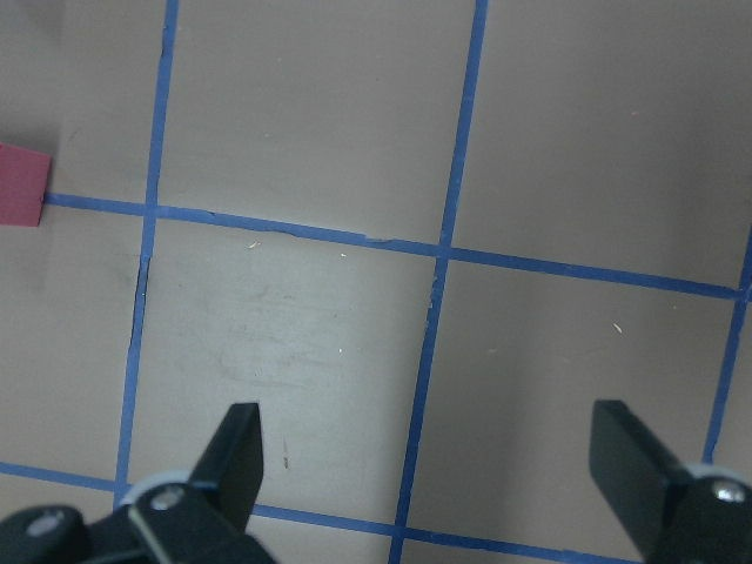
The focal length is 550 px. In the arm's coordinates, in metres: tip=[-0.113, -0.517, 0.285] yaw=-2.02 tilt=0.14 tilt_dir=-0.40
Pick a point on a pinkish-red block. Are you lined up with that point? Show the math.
Pinkish-red block: at (25, 169)
Going straight down, the gripper lands at: (410, 305)
Error right in the picture ≈ -0.292 m
Error up in the picture ≈ 0.111 m
Picture right, in the arm's axes = (cos(yaw), sin(yaw)) = (cos(-2.02), sin(-2.02)) = (-0.434, -0.901)
Picture up, in the arm's axes = (-sin(yaw), cos(yaw)) = (0.901, -0.434)
Move = error right × picture right + error up × picture up = -0.292 × (-0.434, -0.901) + 0.111 × (0.901, -0.434) = (0.227, 0.215) m
New position = tip + move = (-0.113, -0.517) + (0.227, 0.215) = (0.114, -0.302) m
Length of the move = √(0.227² + 0.215²) = 0.313 m
Lined up (within 0.02 m)? 0.313 ≥ 0.02, so no
